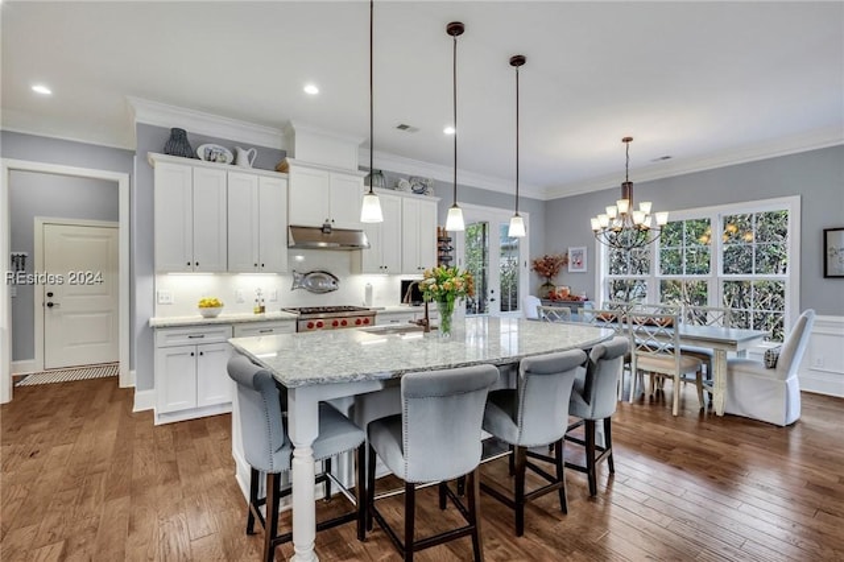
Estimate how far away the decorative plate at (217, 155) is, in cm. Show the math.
Opposite edges: (196, 150), (233, 156)
Actual size ≈ 37.3 cm
Apparent size = √((233 − 196)² + (156 − 150)²) = 37 px
Focal length ≈ 400 px
Distance from the camera = focal length × actual size ÷ apparent size = 400 × 37.3 ÷ 37 = 403.2 cm
